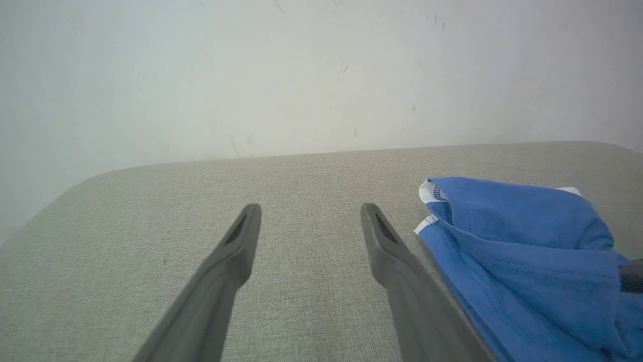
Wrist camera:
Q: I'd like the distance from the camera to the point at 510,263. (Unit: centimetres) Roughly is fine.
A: 16cm
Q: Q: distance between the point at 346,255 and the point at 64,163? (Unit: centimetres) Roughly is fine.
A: 66cm
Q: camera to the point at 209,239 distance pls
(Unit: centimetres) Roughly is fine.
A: 25cm
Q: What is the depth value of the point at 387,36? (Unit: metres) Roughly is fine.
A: 0.46m
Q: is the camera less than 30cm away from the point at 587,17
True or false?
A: false
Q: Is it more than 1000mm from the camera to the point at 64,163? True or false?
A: false
